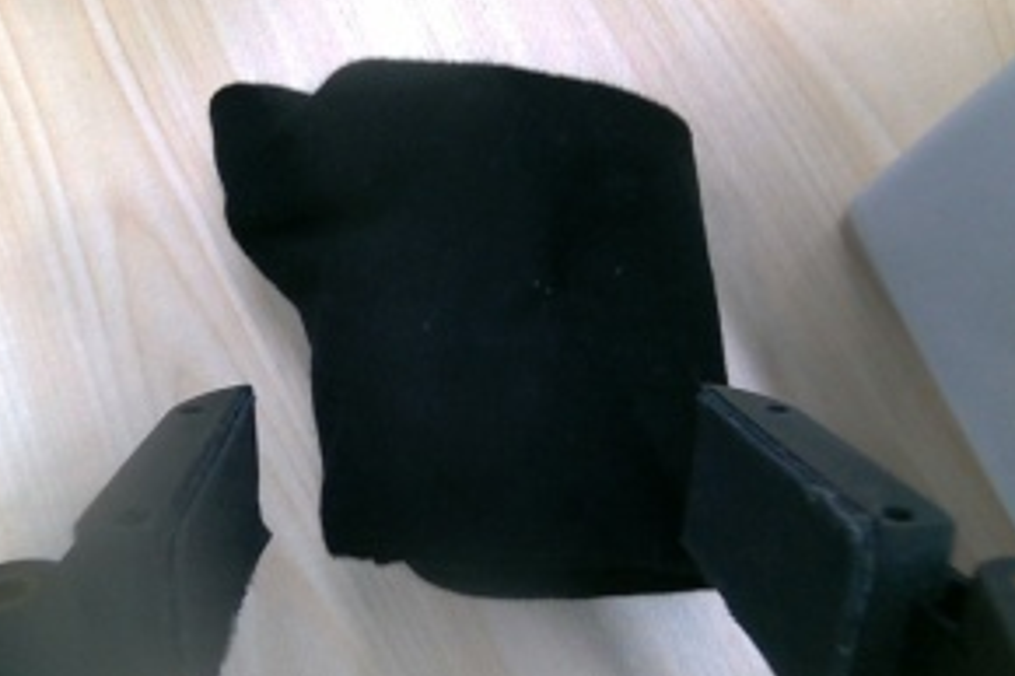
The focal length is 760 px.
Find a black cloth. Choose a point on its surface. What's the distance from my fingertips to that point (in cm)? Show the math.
Where the fingertips would meet: pixel (465, 436), depth ≈ 11.2 cm
Black cloth: pixel (463, 197), depth ≈ 15.6 cm
Ahead = object depth − fingertip depth = 15.6 − 11.2 = 4.4 cm
Right of the fingertips ≈ 0.3 cm
Down from the fingertips ≈ -4.6 cm
Total distance = √(ahead² + right² + down²) = √(4.4² + 0.3² + (-4.6)²) = 6.4 cm
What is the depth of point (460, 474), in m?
0.147
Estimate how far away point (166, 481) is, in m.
0.078
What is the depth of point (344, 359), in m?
0.154
